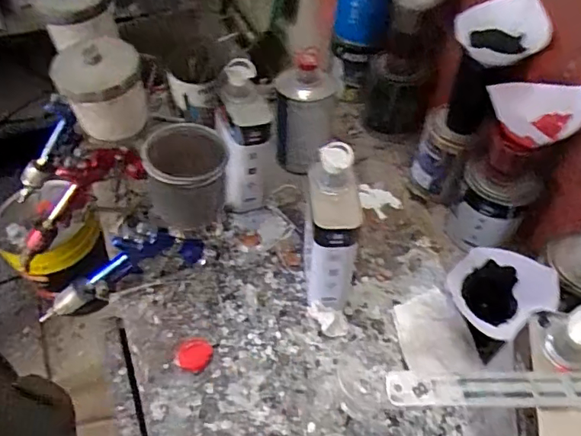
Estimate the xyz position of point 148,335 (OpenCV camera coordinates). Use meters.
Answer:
(-0.193, 0.159, 0.700)

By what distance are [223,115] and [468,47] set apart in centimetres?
34.1

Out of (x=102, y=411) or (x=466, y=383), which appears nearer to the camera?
(x=466, y=383)

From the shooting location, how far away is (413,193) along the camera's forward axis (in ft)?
2.884

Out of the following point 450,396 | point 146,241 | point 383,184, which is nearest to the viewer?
point 450,396

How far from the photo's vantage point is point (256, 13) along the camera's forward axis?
4.643 feet

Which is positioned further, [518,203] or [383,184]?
[383,184]

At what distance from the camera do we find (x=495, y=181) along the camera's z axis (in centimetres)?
72.2

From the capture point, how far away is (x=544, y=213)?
724mm

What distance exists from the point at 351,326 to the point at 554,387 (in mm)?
286

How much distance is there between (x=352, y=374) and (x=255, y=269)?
0.207 meters

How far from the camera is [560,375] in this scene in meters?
0.480

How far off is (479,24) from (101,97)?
0.478 metres

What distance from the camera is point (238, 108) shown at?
727 millimetres

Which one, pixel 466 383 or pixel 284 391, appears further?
pixel 284 391

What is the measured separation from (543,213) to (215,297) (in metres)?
0.476

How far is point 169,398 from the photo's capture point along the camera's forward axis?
2.126 ft

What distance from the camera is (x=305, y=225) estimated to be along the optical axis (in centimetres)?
82.3

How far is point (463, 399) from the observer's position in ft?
1.521

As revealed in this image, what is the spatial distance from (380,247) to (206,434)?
37.2cm

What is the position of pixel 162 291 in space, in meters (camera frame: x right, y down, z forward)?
(-0.182, 0.105, 0.737)

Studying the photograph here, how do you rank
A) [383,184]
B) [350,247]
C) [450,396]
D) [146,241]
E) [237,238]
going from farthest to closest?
1. [383,184]
2. [237,238]
3. [146,241]
4. [350,247]
5. [450,396]

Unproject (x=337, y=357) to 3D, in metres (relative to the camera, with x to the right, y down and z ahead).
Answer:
(0.061, 0.183, 0.675)
